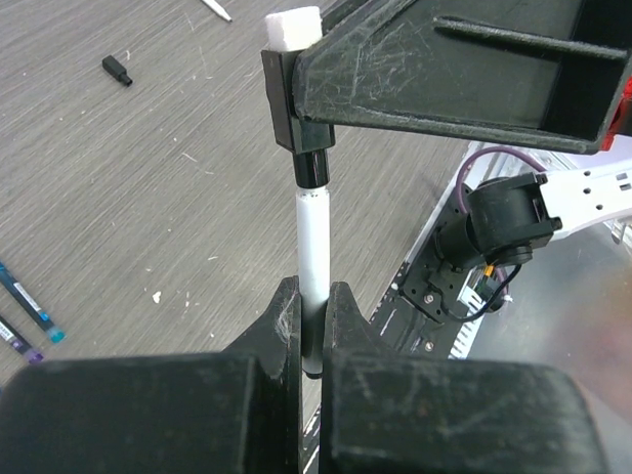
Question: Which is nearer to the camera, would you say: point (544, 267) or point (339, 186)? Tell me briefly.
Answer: Between point (544, 267) and point (339, 186), the lens is nearest to point (339, 186).

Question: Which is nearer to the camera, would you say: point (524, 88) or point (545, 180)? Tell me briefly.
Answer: Between point (524, 88) and point (545, 180), the lens is nearest to point (524, 88).

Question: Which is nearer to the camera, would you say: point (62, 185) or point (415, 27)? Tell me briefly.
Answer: Between point (62, 185) and point (415, 27), the lens is nearest to point (415, 27).

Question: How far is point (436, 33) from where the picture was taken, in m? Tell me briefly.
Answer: The estimated depth of point (436, 33) from the camera is 0.088 m.

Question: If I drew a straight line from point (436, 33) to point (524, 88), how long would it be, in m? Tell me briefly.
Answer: The segment joining point (436, 33) and point (524, 88) has a length of 0.032 m.

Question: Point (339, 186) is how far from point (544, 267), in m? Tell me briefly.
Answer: Measured in 3D, the distance from point (544, 267) to point (339, 186) is 0.334 m.

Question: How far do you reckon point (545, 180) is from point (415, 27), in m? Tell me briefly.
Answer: A straight line from point (545, 180) to point (415, 27) would be 0.362 m long.

